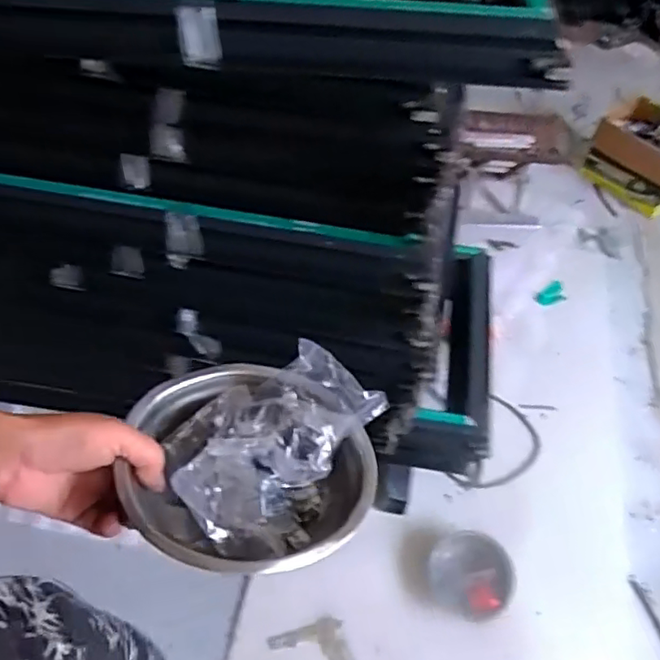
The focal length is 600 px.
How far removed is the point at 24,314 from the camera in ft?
3.929

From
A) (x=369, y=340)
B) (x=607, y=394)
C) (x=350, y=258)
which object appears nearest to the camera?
(x=350, y=258)

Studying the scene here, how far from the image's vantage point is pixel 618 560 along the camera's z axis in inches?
55.54

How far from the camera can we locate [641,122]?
2.007 m

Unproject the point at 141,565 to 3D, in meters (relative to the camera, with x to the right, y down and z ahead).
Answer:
(-0.421, 0.526, 1.348)

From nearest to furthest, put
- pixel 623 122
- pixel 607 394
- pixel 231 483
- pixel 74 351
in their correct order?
pixel 231 483, pixel 74 351, pixel 607 394, pixel 623 122

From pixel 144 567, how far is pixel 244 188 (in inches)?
35.32

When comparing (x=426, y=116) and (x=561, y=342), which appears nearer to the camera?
(x=426, y=116)

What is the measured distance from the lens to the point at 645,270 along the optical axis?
6.408ft

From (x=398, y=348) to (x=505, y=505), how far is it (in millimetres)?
675

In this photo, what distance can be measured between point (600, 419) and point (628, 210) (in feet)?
2.795

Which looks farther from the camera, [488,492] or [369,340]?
[488,492]

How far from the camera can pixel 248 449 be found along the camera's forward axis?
0.434 metres

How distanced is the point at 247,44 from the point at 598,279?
59.33 inches

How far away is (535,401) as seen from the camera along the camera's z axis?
1.643m

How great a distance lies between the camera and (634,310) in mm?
1831

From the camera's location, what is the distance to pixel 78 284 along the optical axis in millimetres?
1087

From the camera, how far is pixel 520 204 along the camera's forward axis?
6.409 ft

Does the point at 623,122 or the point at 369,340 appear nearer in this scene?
the point at 369,340

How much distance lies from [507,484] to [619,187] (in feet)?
3.897

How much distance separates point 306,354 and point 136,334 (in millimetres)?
834

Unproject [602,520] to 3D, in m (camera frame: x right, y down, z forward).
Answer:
(0.659, 0.461, 1.458)

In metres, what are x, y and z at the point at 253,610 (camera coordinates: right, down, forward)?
(-0.166, 0.604, 1.300)
